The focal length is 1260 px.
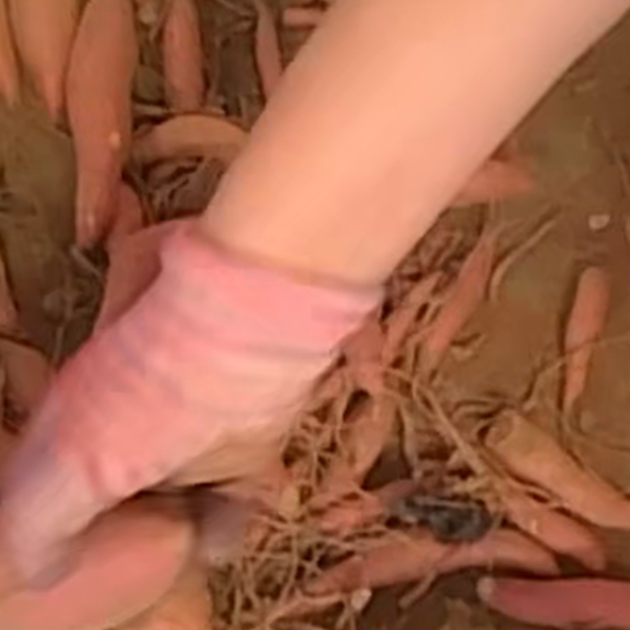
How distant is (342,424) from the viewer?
0.54 m

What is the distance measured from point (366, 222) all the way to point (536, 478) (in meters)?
0.21

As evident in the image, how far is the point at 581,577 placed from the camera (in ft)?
1.71

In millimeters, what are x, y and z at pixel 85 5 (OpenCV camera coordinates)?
(-115, -155, 626)

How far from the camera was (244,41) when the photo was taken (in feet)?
2.08

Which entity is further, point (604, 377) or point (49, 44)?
point (49, 44)

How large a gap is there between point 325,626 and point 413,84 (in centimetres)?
25.0

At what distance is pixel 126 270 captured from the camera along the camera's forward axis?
544mm

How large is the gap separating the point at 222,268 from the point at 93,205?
0.743 ft

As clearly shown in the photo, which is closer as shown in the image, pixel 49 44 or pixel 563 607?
pixel 563 607

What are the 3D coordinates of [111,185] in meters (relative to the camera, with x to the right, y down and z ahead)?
(-0.091, -0.058, 0.565)

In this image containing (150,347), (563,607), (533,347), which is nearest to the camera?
(150,347)

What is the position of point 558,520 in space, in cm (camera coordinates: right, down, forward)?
(10.0, 8.4, 52.3)

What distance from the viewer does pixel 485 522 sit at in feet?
1.67

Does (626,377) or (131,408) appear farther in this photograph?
(626,377)

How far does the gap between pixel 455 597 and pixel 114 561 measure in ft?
0.58

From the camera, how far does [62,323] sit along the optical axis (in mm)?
573

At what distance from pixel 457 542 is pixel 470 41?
24.0 cm

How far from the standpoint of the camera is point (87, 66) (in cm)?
59.7

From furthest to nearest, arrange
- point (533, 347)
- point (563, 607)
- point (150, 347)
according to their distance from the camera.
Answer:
point (533, 347)
point (563, 607)
point (150, 347)

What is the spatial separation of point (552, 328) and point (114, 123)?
0.728 feet

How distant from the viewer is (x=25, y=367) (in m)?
0.55

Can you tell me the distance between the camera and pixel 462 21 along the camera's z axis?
1.097 feet
